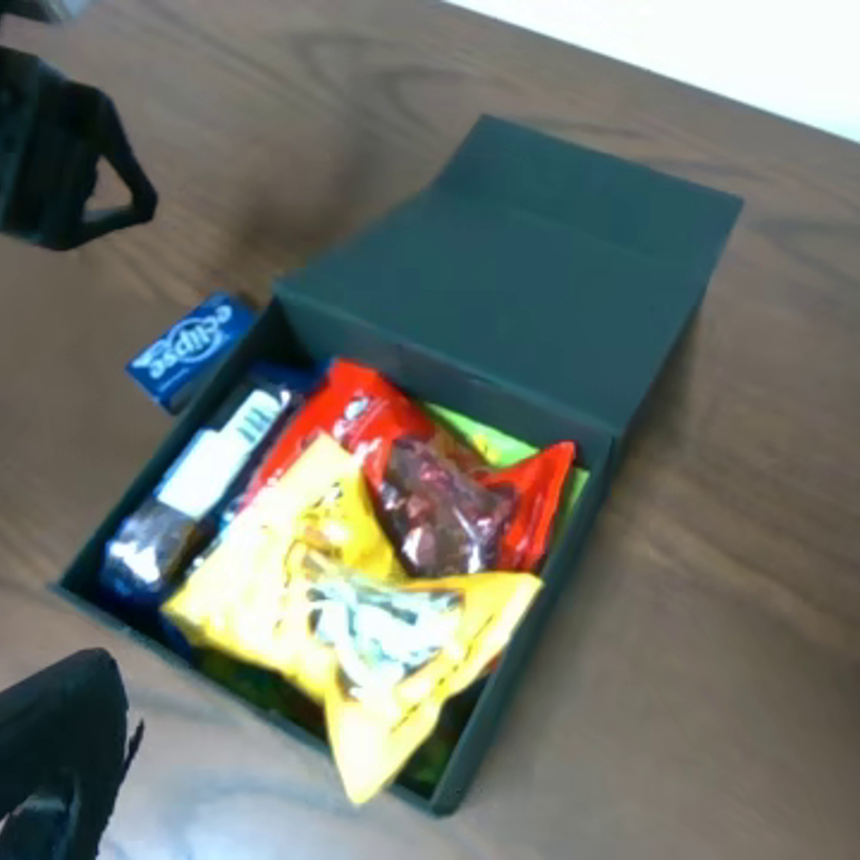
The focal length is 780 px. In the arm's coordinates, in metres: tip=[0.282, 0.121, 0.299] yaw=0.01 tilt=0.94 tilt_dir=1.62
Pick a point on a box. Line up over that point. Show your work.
Box: pixel (514, 295)
Spot straight below the gripper: (522, 820)
Gap right in the picture ≈ -0.002 m
Gap up in the picture ≈ 0.271 m
Picture right, in the arm's axes = (cos(yaw), sin(yaw)) = (cos(0.01), sin(0.01)) = (1.000, 0.010)
Picture up, in the arm's axes = (-sin(yaw), cos(yaw)) = (-0.010, 1.000)
Move = gap right × picture right + gap up × picture up = -0.002 × (1.000, 0.010) + 0.271 × (-0.010, 1.000) = (-0.005, 0.271) m
New position = tip + move = (0.282, 0.121) + (-0.005, 0.271) = (0.277, 0.392) m
Length of the move = √((-0.005)² + 0.271²) = 0.271 m
Lined up before moving (within 0.02 m)? 0.271 ≥ 0.02, so no
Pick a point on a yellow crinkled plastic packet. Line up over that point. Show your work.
Yellow crinkled plastic packet: pixel (302, 600)
Spot straight below the gripper: (522, 820)
Gap right in the picture ≈ -0.096 m
Gap up in the picture ≈ 0.084 m
Picture right, in the arm's axes = (cos(yaw), sin(yaw)) = (cos(0.01), sin(0.01)) = (1.000, 0.010)
Picture up, in the arm's axes = (-sin(yaw), cos(yaw)) = (-0.010, 1.000)
Move = gap right × picture right + gap up × picture up = -0.096 × (1.000, 0.010) + 0.084 × (-0.010, 1.000) = (-0.097, 0.083) m
New position = tip + move = (0.282, 0.121) + (-0.097, 0.083) = (0.185, 0.204) m
Length of the move = √((-0.097)² + 0.083²) = 0.128 m
Lined up before moving (within 0.02 m)? 0.128 ≥ 0.02, so no
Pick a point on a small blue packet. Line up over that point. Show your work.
Small blue packet: pixel (170, 366)
Spot straight below the gripper: (522, 820)
Gap right in the picture ≈ -0.207 m
Gap up in the picture ≈ 0.237 m
Picture right, in the arm's axes = (cos(yaw), sin(yaw)) = (cos(0.01), sin(0.01)) = (1.000, 0.010)
Picture up, in the arm's axes = (-sin(yaw), cos(yaw)) = (-0.010, 1.000)
Move = gap right × picture right + gap up × picture up = -0.207 × (1.000, 0.010) + 0.237 × (-0.010, 1.000) = (-0.209, 0.235) m
New position = tip + move = (0.282, 0.121) + (-0.209, 0.235) = (0.073, 0.356) m
Length of the move = √((-0.209)² + 0.235²) = 0.314 m
Lined up before moving (within 0.02 m)? 0.314 ≥ 0.02, so no
